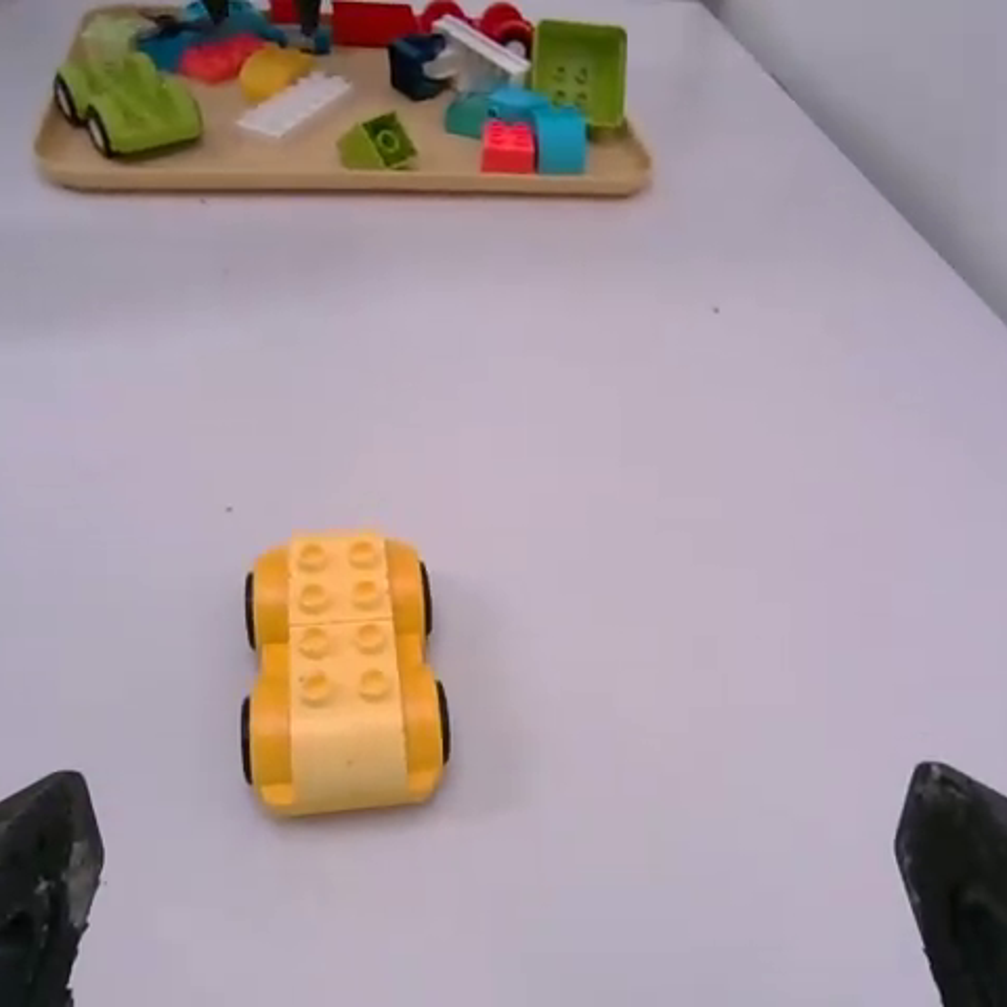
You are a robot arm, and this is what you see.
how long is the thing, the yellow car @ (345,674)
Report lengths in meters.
0.087 meters
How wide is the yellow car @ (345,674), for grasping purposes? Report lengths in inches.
2.2 inches
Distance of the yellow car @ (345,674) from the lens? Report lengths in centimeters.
23.8 centimeters
